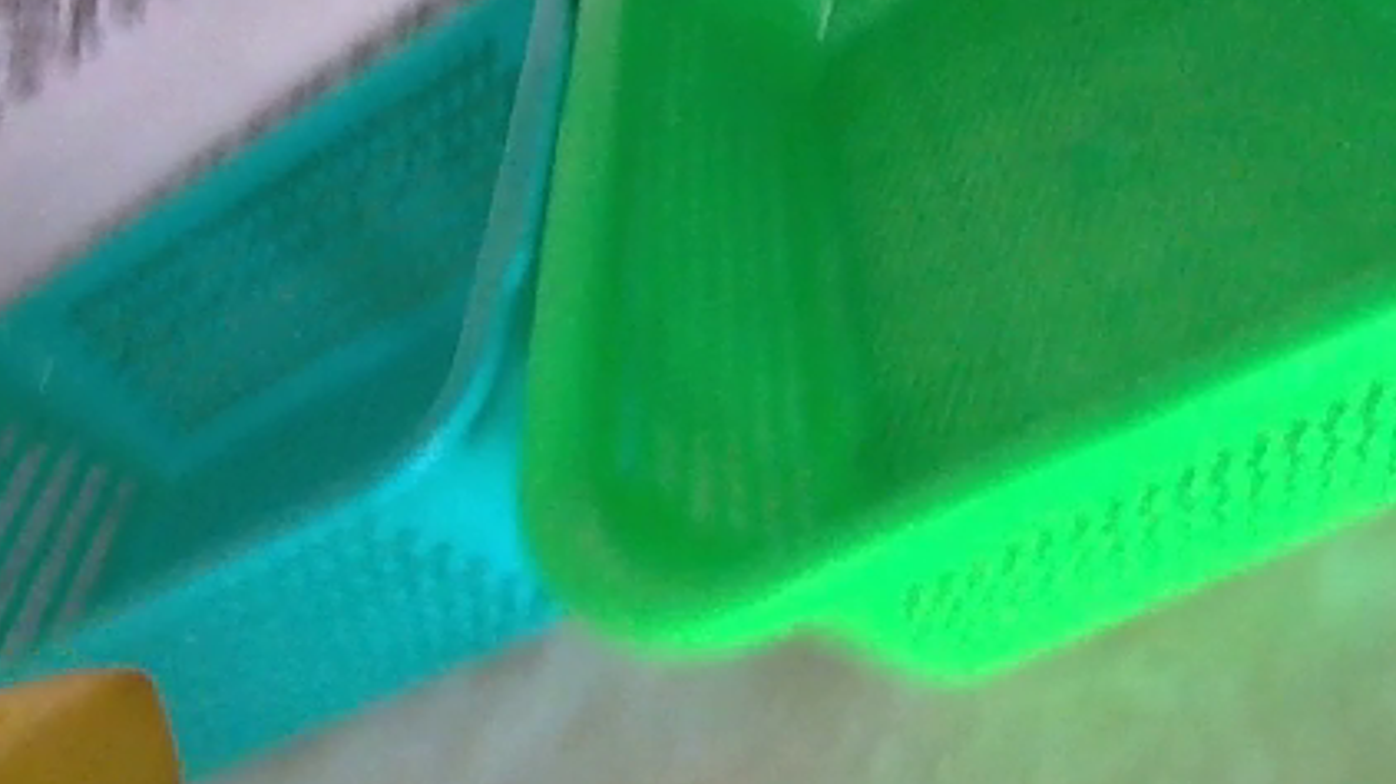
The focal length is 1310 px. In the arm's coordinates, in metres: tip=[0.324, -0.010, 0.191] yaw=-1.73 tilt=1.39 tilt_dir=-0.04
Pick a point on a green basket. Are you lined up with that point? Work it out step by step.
Green basket: at (1172, 114)
Where the gripper would land, going straight down: below the image
Offset right in the image ≈ 0.026 m
Offset up in the image ≈ 0.285 m
Image right, in the arm's axes = (cos(yaw), sin(yaw)) = (cos(-1.73), sin(-1.73)) = (-0.159, -0.987)
Image up, in the arm's axes = (-sin(yaw), cos(yaw)) = (0.987, -0.159)
Move = offset right · image right + offset up · image up = 0.026 · (-0.159, -0.987) + 0.285 · (0.987, -0.159) = (0.277, -0.071) m
New position = tip + move = (0.324, -0.010) + (0.277, -0.071) = (0.601, -0.081) m
Length of the move = √(0.277² + (-0.071)²) = 0.286 m
Lined up (within 0.02 m)? 0.286 ≥ 0.02, so no
